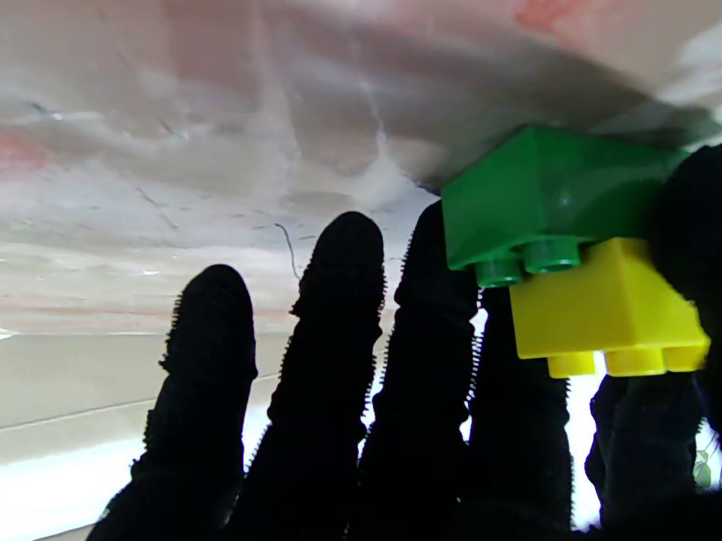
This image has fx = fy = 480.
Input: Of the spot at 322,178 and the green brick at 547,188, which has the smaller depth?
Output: the green brick at 547,188
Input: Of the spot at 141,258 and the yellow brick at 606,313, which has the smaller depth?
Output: the yellow brick at 606,313
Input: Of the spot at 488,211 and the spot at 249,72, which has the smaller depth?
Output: the spot at 249,72
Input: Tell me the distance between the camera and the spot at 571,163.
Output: 8 centimetres
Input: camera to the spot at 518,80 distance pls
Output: 7 centimetres
